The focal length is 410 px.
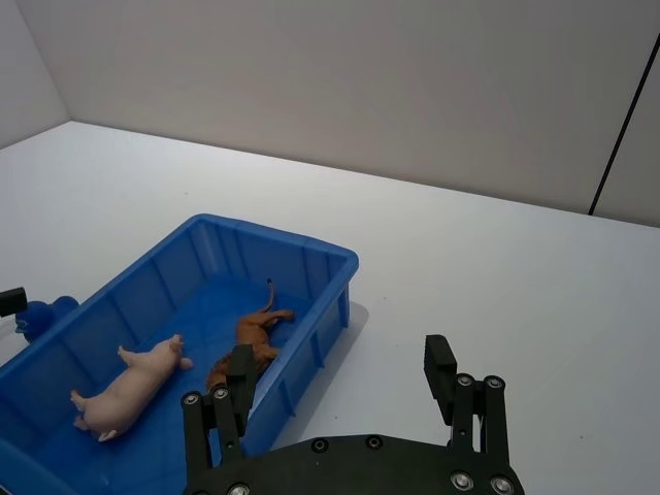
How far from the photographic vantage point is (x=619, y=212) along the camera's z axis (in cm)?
45.3

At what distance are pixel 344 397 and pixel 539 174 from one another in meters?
0.35

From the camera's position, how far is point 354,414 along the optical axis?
303 millimetres

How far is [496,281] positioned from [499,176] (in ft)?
0.53

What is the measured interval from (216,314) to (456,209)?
0.30 meters

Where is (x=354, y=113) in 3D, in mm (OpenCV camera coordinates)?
(34, -178, 538)

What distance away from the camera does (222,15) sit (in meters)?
0.54

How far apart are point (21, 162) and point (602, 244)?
86.7 centimetres

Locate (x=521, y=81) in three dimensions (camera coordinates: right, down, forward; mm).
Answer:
(203, -176, 426)

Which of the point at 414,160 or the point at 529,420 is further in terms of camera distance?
the point at 414,160

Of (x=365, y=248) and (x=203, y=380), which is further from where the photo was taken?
(x=365, y=248)

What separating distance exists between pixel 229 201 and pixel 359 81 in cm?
22.9

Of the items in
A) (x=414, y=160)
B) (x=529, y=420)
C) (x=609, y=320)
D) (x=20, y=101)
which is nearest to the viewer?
(x=529, y=420)

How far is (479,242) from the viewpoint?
442 mm

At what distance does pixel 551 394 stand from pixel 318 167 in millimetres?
413

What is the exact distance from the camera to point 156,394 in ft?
1.06

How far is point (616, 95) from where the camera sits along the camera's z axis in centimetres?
39.3

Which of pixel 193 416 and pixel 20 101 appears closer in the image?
pixel 193 416

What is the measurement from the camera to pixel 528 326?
0.35 metres

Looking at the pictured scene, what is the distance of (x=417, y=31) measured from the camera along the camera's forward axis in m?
0.45

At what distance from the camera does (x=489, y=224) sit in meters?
0.46

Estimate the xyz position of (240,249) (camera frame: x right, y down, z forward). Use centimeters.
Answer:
(-8.4, 0.1, 39.0)

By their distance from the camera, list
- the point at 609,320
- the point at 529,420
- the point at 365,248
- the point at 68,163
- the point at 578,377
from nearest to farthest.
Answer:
the point at 529,420 → the point at 578,377 → the point at 609,320 → the point at 365,248 → the point at 68,163
